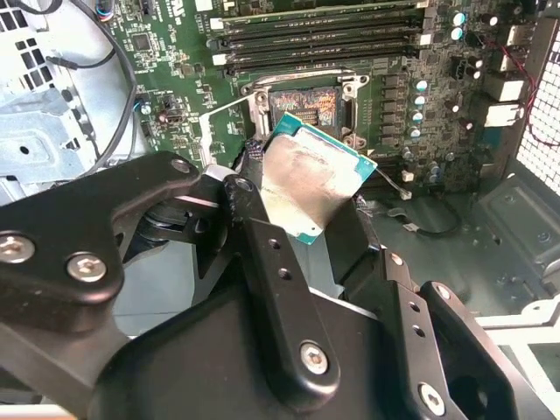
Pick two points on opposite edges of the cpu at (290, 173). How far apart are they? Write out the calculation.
Physical size ≈ 3.8 cm
Edges: (262, 157), (341, 203)
Apparent size = √((341 - 262)² + (203 - 157)²) = 91 px
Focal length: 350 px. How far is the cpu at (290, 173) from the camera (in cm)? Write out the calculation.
Distance = focal length · physical size / apparent size = 350 · 3.8 / 91 = 14.6 cm
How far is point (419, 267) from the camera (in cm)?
27.4
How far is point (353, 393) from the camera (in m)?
0.07
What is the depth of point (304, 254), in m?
0.29
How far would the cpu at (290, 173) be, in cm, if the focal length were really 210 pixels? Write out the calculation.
Distance = focal length · physical size / apparent size = 210 · 3.8 / 91 = 8.8 cm
